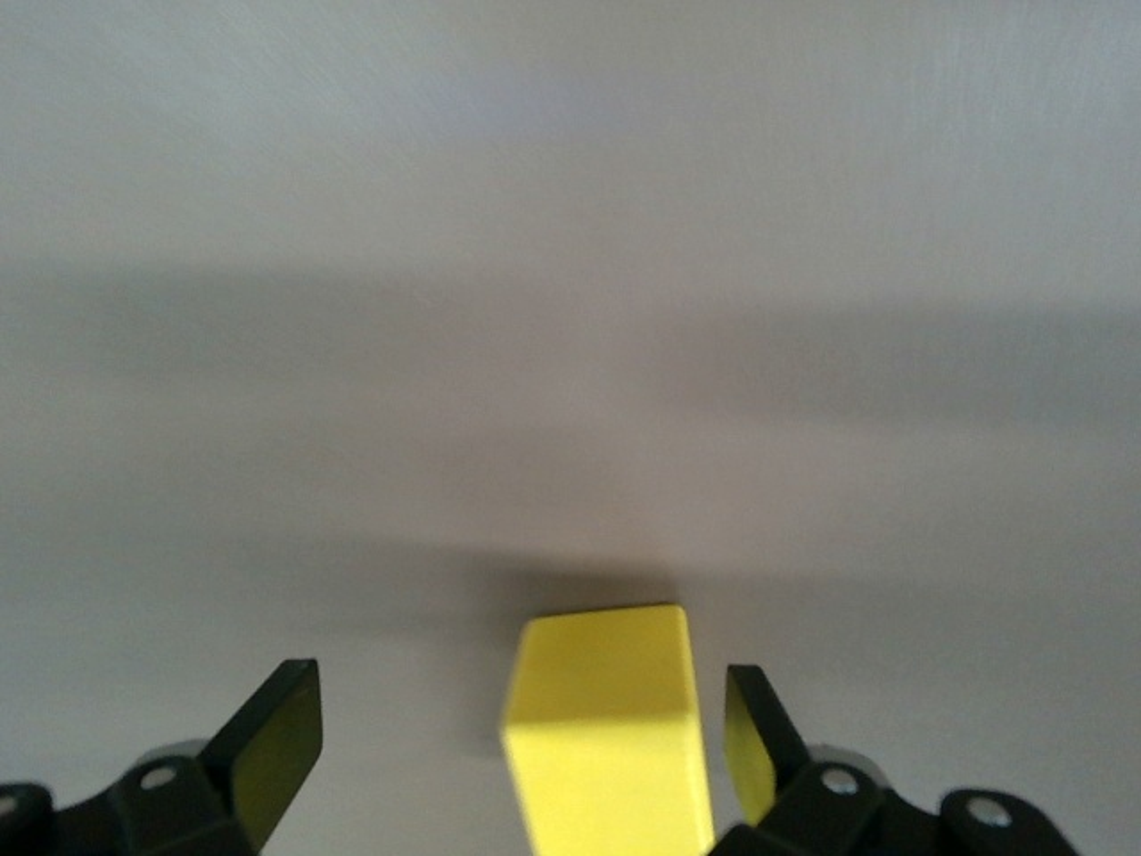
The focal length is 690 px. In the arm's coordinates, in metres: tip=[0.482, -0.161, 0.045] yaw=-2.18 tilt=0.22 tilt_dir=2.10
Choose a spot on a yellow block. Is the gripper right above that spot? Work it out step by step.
Yellow block: pixel (608, 728)
Spot straight below the gripper: (553, 572)
Offset right in the picture ≈ 0.019 m
Offset up in the picture ≈ -0.016 m
Picture right, in the arm's axes = (cos(yaw), sin(yaw)) = (cos(-2.18), sin(-2.18)) = (-0.572, -0.820)
Picture up, in the arm's axes = (-sin(yaw), cos(yaw)) = (0.820, -0.572)
Move = offset right × picture right + offset up × picture up = 0.019 × (-0.572, -0.820) + (-0.016) × (0.820, -0.572) = (-0.024, -0.006) m
Goal = tip + move = (0.482, -0.161) + (-0.024, -0.006) = (0.458, -0.167) m
Length of the move = √((-0.024)² + (-0.006)²) = 0.025 m
Lined up (within 0.02 m)? 0.025 ≥ 0.02, so no
